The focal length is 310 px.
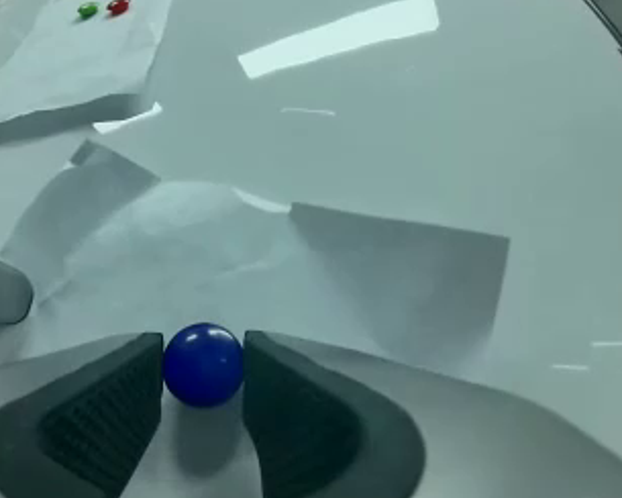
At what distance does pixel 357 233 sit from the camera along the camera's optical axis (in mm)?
142

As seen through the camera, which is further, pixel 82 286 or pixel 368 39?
pixel 368 39

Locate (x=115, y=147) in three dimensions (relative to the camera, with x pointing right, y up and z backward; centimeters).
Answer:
(-11.6, 5.9, -15.2)

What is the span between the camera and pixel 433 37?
0.211 m

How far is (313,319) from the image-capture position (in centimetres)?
12.7

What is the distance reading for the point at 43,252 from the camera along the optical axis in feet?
0.400

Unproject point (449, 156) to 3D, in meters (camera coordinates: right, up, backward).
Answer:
(0.076, 0.046, -0.164)

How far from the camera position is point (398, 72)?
7.47 inches

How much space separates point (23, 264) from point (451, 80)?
0.931ft

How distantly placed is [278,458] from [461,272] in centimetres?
10.2

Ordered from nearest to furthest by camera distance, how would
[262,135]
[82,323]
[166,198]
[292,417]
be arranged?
[292,417]
[82,323]
[166,198]
[262,135]

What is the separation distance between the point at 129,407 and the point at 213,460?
40 mm

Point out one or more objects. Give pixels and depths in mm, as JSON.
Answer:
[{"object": "blue magnet", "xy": [204, 364], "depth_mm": 107}]

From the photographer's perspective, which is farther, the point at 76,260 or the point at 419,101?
the point at 419,101

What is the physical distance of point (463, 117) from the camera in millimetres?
177

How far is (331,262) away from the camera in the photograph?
13.6 cm

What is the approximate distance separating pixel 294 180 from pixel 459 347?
0.103 meters

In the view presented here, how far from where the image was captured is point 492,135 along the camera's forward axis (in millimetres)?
173
